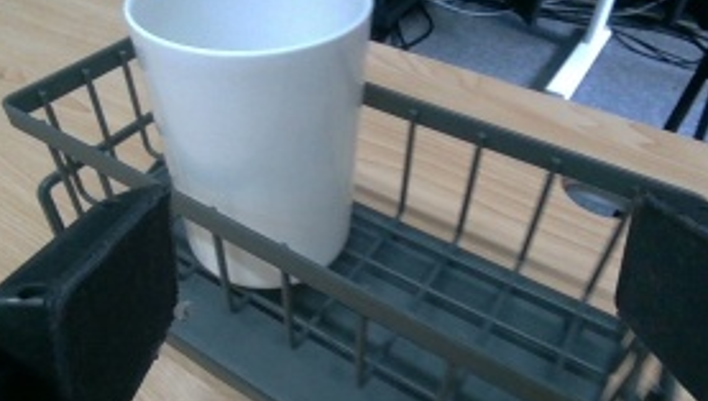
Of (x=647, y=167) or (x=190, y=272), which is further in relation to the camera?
(x=647, y=167)

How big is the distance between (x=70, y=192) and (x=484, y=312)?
0.177 m

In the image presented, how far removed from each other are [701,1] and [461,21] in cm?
74.1

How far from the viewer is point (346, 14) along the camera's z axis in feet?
0.612

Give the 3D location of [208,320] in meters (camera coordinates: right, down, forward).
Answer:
(-0.062, 0.051, 0.235)

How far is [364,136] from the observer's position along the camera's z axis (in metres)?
0.361

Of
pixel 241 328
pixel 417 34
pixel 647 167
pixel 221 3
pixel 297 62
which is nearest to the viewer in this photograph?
pixel 297 62

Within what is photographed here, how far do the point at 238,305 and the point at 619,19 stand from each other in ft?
6.477

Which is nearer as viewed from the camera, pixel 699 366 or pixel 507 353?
pixel 699 366

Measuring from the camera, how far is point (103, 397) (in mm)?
69

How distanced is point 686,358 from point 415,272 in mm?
156

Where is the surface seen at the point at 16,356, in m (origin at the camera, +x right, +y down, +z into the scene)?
(-0.037, 0.017, 0.060)

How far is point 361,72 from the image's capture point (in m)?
0.169

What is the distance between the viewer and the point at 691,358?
7.8cm

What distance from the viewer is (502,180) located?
0.334 metres

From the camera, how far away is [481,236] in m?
0.301

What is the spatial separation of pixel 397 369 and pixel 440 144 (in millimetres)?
180

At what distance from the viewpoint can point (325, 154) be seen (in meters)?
0.173

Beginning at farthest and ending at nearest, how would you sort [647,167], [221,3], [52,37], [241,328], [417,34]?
[417,34] → [52,37] → [647,167] → [241,328] → [221,3]

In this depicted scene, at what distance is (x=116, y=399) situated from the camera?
0.072 metres

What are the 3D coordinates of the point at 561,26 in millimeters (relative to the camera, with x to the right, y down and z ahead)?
(683, -575, 1837)

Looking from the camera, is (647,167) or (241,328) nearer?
(241,328)

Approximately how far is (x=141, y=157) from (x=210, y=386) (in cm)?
16.5
